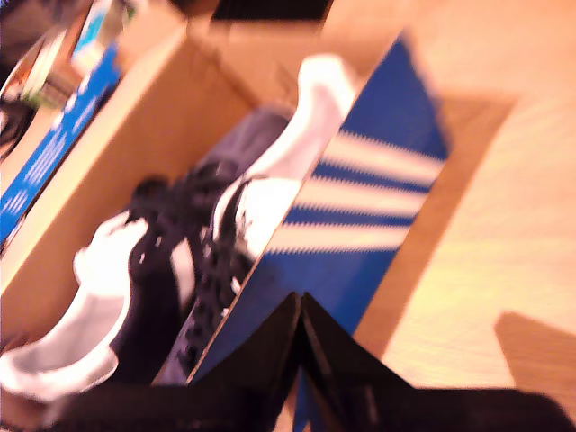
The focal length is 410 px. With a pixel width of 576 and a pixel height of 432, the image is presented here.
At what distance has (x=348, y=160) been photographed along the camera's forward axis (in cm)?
19.3

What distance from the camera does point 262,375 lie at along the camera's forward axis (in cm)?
8.1

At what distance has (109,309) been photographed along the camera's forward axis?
0.29m

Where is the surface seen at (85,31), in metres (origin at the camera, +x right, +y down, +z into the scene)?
(-0.318, -0.284, 0.631)

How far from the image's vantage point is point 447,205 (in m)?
0.27

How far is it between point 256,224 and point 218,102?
19.0 cm

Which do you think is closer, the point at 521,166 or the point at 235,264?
the point at 235,264

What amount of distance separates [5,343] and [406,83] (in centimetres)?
31.4

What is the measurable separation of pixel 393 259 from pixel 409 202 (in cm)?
4.2

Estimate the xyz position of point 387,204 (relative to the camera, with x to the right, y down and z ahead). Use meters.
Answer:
(0.054, -0.006, 0.234)

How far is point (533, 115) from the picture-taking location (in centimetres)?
26.7

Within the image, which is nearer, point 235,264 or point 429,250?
point 235,264

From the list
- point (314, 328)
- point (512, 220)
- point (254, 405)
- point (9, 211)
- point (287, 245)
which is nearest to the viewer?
point (254, 405)

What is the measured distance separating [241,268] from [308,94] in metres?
0.10

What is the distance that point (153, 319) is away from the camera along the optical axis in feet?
0.85

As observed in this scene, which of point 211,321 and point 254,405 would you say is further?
point 211,321

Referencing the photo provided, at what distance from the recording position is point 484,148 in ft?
0.90

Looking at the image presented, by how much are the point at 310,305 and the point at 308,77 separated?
0.480 ft

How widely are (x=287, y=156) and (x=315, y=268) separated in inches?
2.29

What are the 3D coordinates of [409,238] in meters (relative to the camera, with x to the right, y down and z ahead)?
(0.077, 0.015, 0.273)

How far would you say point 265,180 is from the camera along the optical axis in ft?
0.68

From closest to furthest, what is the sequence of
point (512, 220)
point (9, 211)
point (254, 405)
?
point (254, 405) < point (512, 220) < point (9, 211)

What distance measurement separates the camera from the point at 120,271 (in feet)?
0.82
